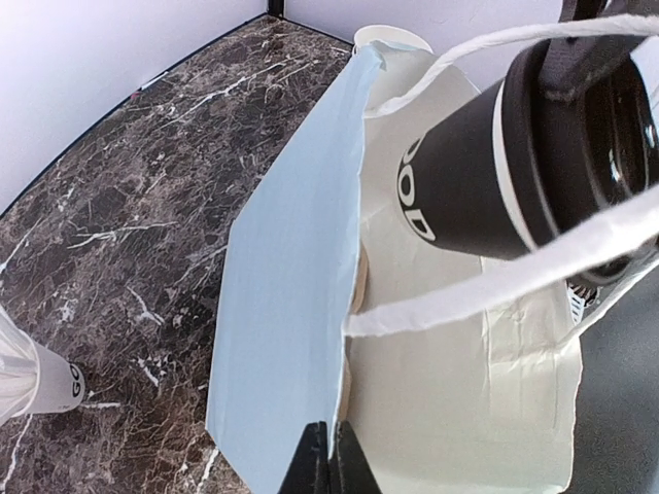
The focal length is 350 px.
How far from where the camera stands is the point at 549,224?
8.2cm

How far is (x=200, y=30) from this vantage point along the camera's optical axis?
0.615 m

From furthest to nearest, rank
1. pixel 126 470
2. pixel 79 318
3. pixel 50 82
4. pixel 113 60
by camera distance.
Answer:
pixel 113 60
pixel 50 82
pixel 79 318
pixel 126 470

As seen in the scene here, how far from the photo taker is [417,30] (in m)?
0.621

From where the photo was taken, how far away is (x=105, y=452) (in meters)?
0.302

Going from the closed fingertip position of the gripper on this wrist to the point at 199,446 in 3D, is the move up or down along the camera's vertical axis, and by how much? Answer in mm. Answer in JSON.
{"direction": "down", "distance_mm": 157}

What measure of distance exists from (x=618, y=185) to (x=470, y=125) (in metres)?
0.051

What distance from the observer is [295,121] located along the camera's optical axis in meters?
0.535

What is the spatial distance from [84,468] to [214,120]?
0.526m

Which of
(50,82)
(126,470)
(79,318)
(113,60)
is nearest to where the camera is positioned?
(126,470)

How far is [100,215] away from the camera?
0.434 metres

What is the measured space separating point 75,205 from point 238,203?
0.257 m

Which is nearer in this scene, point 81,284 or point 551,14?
point 81,284

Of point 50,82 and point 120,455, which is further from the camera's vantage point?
point 50,82

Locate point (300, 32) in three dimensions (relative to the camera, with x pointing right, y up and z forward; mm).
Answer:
(-45, 469, 668)

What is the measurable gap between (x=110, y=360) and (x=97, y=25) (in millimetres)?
515

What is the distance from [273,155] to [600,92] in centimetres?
46.8

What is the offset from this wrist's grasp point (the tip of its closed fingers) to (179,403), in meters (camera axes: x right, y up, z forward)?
(-0.157, -0.116, 0.248)

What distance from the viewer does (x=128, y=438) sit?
31.4cm

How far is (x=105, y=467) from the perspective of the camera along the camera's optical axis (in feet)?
0.966

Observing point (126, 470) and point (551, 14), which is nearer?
point (126, 470)

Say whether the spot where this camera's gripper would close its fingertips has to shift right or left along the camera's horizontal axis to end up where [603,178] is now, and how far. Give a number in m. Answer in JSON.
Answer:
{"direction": "right", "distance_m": 0.067}

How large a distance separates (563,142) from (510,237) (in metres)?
0.034

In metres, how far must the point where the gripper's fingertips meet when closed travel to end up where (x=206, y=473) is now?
0.311

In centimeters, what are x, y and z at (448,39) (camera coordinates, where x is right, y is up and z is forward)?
(25.7, 42.2, 59.6)

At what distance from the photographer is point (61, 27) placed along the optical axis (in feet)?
1.189

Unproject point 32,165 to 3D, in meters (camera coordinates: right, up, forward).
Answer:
(-0.495, 0.143, 0.453)
